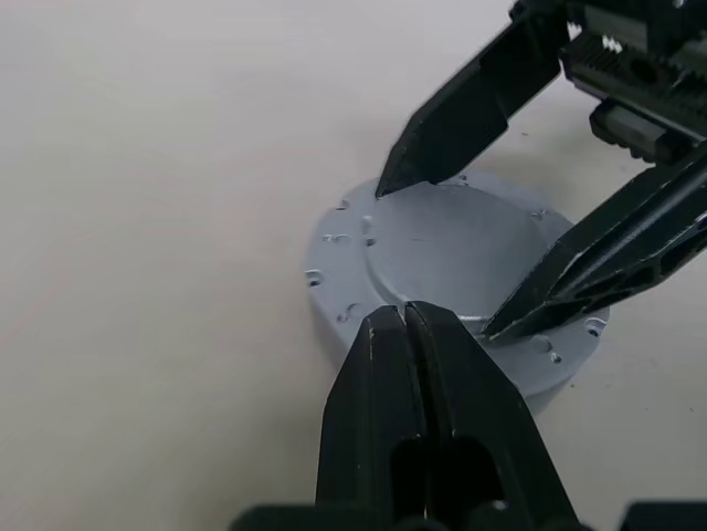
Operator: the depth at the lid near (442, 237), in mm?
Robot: The lid near (442, 237) sits about 138 millimetres away.
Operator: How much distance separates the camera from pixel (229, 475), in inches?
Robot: Around 4.3 inches.
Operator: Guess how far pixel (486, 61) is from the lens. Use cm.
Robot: That's 13.7 centimetres.
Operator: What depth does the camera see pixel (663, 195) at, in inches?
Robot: The depth is 3.6 inches.
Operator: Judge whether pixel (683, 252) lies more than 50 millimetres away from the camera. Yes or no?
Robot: yes
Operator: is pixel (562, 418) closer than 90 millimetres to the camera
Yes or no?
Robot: no
